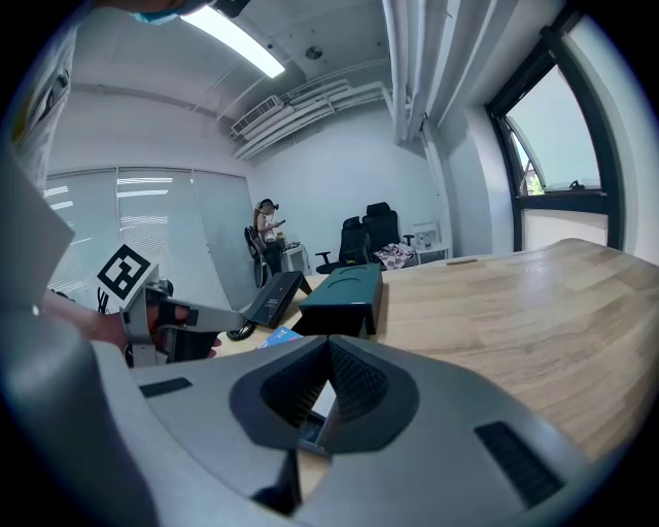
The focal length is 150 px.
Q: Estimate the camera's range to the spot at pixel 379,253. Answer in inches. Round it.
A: 80
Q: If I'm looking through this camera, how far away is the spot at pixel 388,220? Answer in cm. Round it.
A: 218
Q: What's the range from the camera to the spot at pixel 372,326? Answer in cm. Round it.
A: 26
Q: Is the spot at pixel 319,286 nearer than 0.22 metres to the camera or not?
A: no
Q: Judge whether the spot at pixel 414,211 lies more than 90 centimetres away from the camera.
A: yes
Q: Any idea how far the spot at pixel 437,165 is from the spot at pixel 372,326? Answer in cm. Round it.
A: 209
